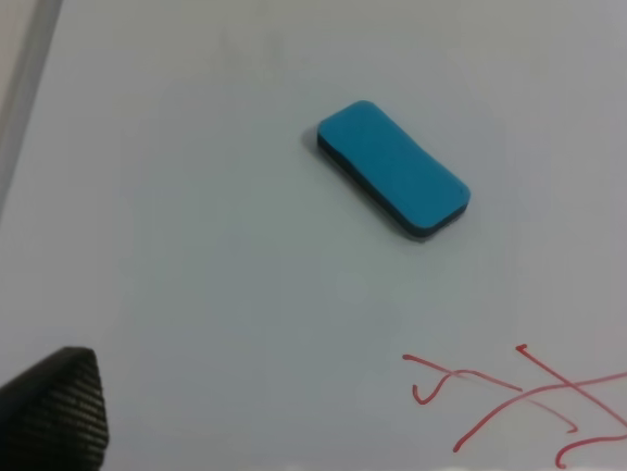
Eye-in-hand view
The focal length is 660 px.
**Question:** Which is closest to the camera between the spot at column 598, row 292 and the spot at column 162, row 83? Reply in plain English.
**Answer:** The nearer one is the spot at column 598, row 292.

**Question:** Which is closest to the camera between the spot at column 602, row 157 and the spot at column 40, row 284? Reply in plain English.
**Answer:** The nearer one is the spot at column 40, row 284.

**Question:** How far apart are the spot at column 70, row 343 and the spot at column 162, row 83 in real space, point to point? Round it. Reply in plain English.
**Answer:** Around 8 inches.

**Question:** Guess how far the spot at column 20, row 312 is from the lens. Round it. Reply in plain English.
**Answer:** That's 14 inches.

